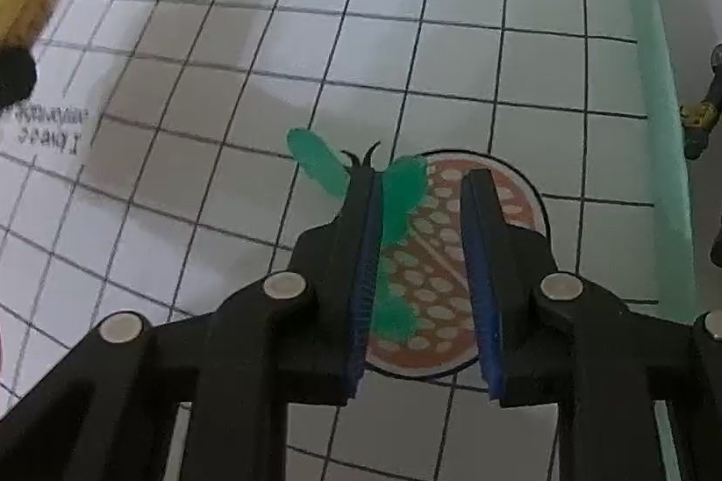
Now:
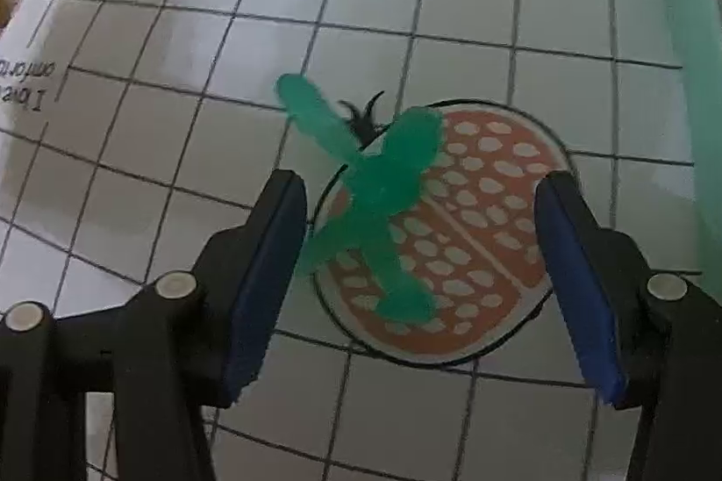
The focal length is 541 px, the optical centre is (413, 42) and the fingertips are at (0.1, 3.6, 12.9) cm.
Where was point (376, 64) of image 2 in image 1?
[374, 118]
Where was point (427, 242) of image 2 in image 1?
[415, 272]
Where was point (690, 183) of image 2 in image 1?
[651, 222]
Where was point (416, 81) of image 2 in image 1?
[408, 132]
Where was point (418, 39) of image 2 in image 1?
[411, 95]
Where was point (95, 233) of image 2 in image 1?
[128, 263]
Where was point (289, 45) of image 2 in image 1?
[298, 100]
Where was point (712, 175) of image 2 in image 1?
[666, 216]
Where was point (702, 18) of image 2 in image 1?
[660, 75]
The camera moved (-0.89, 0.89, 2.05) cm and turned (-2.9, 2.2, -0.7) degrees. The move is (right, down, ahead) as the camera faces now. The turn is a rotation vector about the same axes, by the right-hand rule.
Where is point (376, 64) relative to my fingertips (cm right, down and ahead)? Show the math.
Match in image 1: (374, 118)
Lens distortion: small
Without the rotation = (374, 118) rotated by (2.9, -2.2, 0.7) degrees = (353, 90)
Disparity in y = 90 - 64 = 26 px
Pixels from centre = 90 - 42 = 48 px
Depth = (focal length * move down - pixels from centre * move ahead) / disparity = (541 * 0.89 - 48 * 2.05) / 26 = (481.49 - 98.4) / 26 = 383.09 / 26 = 14.7 cm
Right of the camera = (x - centre x) * depth / focal length = (376 - 413) * 14.7 / 541 = -1.0 cm
Down from the camera = (y - centre y) * depth / focal length = (64 - 42) * 14.7 / 541 = 0.6 cm
From the fingertips = (right, down, depth) - fingertips = (-1.0, 0.6, 14.7) - (0.1, 3.6, 12.9) = (-1.1, -3.0, 1.8) cm
Is that point where the fingertips would close? no
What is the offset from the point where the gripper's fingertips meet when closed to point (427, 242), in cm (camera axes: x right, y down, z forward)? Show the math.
Match in image 1: (415, 272)
Lens distortion: large, but it mostly cancels out here
Without the rotation = (415, 272) rotated by (2.9, -2.2, 0.7) degrees = (392, 240)
Disparity in x = 392 - 427 = -35 px
Pixels from centre = 392 - 413 = -21 px
Depth = (focal length * move right - pixels from centre * move ahead) / disparity = (541 * (-0.89) - (-21) * 2.05) / (-35) = (-481.49 - (-43.05)) / (-35) = -438.44 / (-35) = 12.5 cm
Right of the camera: about 0.3 cm
Down from the camera: about 4.9 cm
From the fingertips = (right, down, depth) - fingertips = (0.3, 4.9, 12.5) - (0.1, 3.6, 12.9) = (0.2, 1.3, -0.4) cm
Is that point where the fingertips would close? maybe
